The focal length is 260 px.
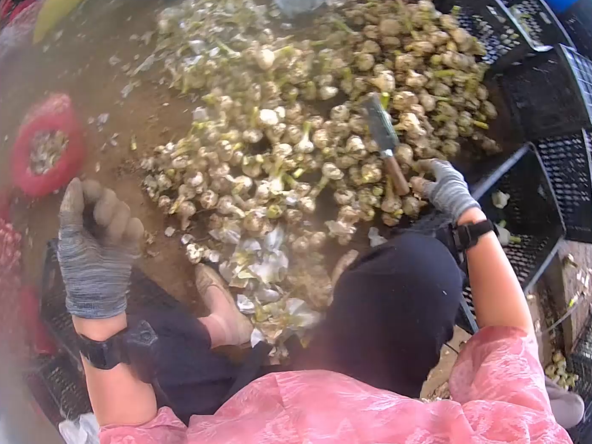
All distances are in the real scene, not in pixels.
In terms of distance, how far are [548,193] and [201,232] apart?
940mm

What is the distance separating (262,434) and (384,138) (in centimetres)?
57.2

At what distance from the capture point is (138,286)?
58.3cm

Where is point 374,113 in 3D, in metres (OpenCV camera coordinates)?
(0.166, -0.240, 0.520)

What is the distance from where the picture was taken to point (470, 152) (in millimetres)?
628

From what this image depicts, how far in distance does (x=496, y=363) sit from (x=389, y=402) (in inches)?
5.32

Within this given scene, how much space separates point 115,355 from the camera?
0.185m

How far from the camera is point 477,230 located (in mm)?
302

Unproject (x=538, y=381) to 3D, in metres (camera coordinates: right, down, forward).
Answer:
(0.253, 0.168, 0.142)

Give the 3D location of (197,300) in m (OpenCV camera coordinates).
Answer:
(-0.263, 0.200, 0.630)

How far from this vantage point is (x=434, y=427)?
0.159 m

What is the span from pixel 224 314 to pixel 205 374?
0.205m

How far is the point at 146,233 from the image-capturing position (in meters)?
0.623

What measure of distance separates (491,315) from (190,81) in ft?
2.673

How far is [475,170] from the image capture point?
62.3cm

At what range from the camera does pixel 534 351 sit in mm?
192

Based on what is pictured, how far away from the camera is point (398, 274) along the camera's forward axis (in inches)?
10.77
